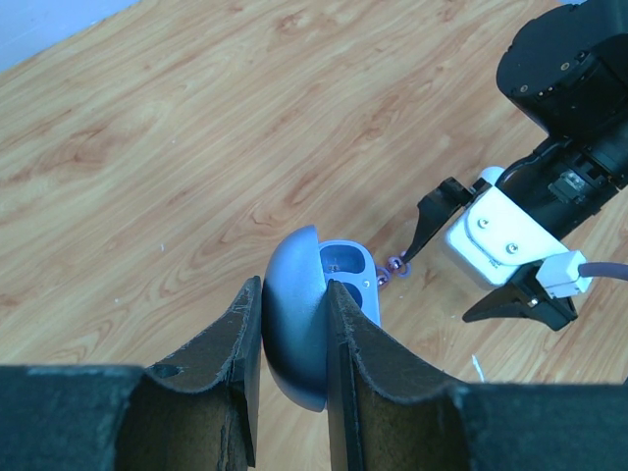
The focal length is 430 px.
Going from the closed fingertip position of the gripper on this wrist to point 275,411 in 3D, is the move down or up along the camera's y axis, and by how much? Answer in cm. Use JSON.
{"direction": "down", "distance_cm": 13.4}

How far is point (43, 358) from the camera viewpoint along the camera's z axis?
1.168 feet

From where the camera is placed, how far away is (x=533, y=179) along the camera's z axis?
0.938ft

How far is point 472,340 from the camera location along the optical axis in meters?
0.414

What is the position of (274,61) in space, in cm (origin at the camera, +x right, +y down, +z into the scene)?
(-5.0, -21.7, 52.9)

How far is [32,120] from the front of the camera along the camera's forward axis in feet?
1.476

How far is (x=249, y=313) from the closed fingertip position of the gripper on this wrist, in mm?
42

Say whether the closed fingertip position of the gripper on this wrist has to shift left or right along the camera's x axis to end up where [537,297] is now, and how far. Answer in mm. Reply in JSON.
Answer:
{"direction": "right", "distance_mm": 128}

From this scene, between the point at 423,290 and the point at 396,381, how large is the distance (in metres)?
0.372

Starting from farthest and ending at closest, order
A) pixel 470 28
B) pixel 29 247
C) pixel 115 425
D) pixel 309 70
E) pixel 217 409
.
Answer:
pixel 470 28 → pixel 309 70 → pixel 29 247 → pixel 217 409 → pixel 115 425

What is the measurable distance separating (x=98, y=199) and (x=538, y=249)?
0.393 m

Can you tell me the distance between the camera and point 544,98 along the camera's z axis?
235mm

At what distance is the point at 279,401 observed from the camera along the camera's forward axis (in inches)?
14.48

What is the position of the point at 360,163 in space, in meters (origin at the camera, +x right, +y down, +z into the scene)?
(0.052, -0.081, 0.482)

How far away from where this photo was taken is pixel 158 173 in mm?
444

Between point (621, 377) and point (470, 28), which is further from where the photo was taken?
point (470, 28)

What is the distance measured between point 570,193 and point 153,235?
0.353 m

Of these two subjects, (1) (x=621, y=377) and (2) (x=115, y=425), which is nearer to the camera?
(2) (x=115, y=425)

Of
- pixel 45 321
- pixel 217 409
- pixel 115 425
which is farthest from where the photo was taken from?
pixel 45 321

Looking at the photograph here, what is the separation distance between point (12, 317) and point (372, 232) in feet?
1.144

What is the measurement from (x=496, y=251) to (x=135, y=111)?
1.355 ft

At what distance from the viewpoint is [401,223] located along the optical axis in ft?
1.500

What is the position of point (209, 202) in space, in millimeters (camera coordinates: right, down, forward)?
(-109, -34, 438)

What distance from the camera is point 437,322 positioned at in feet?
1.367

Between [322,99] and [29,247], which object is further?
[322,99]

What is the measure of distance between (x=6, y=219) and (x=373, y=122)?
40.4 centimetres

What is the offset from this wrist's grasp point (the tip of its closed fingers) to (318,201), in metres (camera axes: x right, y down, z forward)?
(0.010, -0.055, 0.306)
